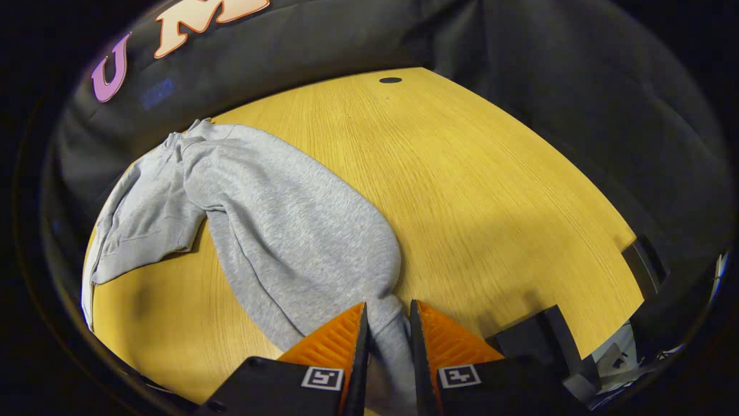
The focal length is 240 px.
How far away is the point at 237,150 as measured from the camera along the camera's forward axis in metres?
0.302

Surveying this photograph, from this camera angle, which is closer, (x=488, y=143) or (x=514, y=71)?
(x=488, y=143)

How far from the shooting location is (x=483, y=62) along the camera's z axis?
2.155 ft

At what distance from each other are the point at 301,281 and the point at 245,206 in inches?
4.88

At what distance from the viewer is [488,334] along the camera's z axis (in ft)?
0.410

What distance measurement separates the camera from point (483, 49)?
0.608m

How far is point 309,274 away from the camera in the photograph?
173 mm

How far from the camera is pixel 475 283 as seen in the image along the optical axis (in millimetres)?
154

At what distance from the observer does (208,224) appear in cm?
23.6

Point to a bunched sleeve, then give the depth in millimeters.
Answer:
(303,233), 200 millimeters

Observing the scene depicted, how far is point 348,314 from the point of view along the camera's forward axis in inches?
4.95

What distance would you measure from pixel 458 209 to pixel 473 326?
0.120m

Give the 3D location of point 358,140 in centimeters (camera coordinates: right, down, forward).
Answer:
(-1.7, -10.8, 31.8)

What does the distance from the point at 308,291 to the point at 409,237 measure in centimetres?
9.7

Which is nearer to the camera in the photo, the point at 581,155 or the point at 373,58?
the point at 581,155

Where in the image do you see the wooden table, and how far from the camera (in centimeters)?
(489, 183), 22.4 centimeters

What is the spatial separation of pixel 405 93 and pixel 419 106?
0.092m

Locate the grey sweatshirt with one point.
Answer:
(144,212)

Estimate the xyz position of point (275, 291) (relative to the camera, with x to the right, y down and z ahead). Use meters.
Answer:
(-0.073, 0.072, 0.158)

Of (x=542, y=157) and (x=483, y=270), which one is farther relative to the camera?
(x=542, y=157)
